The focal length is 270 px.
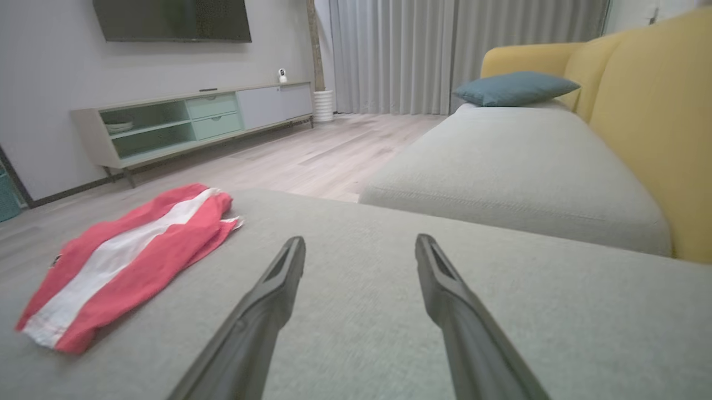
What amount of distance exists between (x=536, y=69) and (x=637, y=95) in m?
1.833

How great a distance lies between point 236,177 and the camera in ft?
5.802

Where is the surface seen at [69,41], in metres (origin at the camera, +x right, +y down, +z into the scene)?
(-1.742, -1.100, 1.539)

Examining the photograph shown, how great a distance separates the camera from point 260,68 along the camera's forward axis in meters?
2.806

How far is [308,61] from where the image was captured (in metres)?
3.372

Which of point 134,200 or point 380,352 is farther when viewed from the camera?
point 134,200

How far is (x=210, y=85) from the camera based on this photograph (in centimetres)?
240.3

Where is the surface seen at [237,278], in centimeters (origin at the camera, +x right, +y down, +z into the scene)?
(-12.1, 5.6, 27.6)

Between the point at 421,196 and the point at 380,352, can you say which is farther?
the point at 421,196

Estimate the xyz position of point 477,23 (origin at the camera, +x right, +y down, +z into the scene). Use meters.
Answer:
(1.306, -2.156, 2.903)

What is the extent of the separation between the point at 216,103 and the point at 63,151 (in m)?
1.011

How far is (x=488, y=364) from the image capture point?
0.059 meters

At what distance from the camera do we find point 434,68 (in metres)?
3.268

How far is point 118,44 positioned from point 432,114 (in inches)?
121.02

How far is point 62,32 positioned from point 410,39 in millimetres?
3154

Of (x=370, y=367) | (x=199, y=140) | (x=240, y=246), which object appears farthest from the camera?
(x=199, y=140)

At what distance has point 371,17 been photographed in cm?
333.9

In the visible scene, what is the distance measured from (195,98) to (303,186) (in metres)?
1.215

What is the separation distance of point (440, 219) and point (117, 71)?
246.0 centimetres

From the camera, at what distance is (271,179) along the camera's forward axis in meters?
1.700

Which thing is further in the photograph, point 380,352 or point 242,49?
point 242,49

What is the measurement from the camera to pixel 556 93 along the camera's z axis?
133.0cm

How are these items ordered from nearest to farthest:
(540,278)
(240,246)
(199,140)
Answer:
(540,278)
(240,246)
(199,140)
